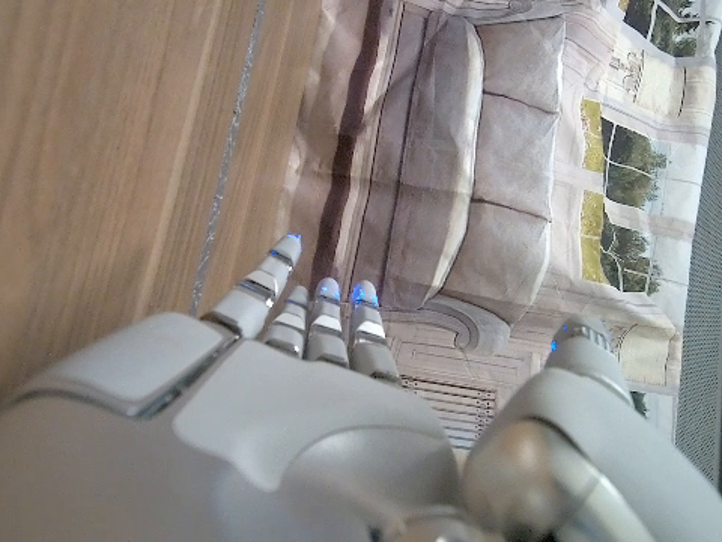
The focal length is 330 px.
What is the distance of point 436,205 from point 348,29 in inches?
14.03

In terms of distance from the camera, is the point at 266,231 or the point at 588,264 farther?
the point at 588,264

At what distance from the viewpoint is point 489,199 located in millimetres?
542

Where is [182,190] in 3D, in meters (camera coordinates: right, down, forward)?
(-0.129, -0.054, 0.246)

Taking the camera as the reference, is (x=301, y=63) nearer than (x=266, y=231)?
No

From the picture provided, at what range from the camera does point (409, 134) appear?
572 mm

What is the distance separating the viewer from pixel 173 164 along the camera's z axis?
0.229 metres

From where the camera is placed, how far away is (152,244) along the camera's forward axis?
0.220m

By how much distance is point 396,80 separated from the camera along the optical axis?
616mm

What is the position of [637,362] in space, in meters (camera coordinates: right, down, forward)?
(0.529, 0.162, 0.627)

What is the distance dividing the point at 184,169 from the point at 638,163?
2.721 ft

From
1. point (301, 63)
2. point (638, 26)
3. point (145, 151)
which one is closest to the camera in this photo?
point (145, 151)

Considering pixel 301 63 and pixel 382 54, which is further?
pixel 382 54

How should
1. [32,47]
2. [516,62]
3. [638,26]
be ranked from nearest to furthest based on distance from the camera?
[32,47]
[516,62]
[638,26]

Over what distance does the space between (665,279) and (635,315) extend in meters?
0.143

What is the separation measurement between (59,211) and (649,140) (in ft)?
3.059

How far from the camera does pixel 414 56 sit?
635 millimetres

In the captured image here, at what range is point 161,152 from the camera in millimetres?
211

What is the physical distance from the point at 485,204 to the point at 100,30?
0.499 m

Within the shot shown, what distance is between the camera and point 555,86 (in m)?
0.598

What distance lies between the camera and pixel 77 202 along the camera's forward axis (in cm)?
15.4

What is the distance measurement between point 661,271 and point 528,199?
34.8 cm

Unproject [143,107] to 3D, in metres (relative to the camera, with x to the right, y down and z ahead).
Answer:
(-0.119, -0.082, 0.188)
